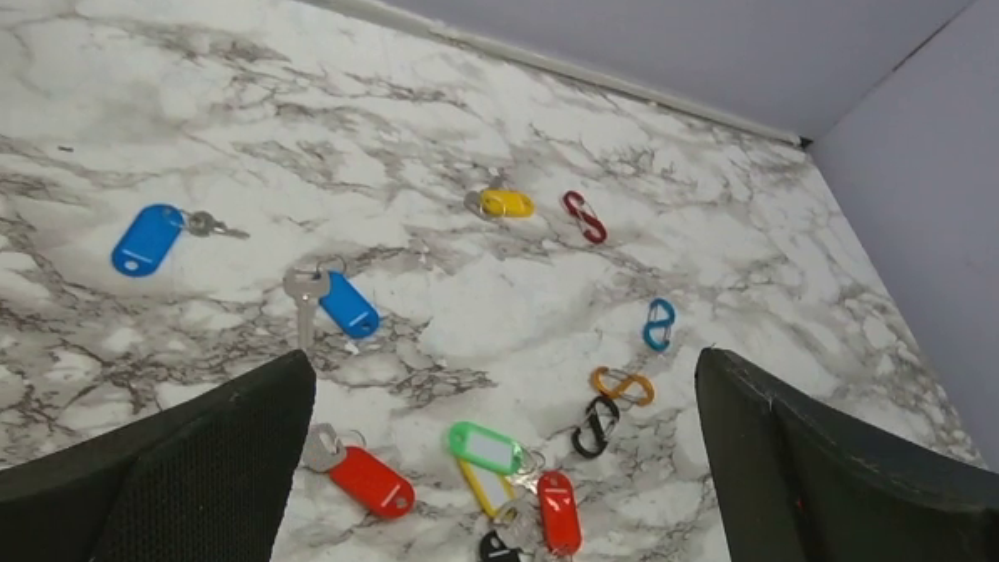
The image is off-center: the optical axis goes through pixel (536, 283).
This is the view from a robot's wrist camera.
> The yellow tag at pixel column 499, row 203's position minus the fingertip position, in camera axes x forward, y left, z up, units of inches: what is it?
(13.6, 0.8, 3.1)
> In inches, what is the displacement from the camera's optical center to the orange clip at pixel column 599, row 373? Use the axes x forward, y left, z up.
(18.0, -1.7, -2.5)
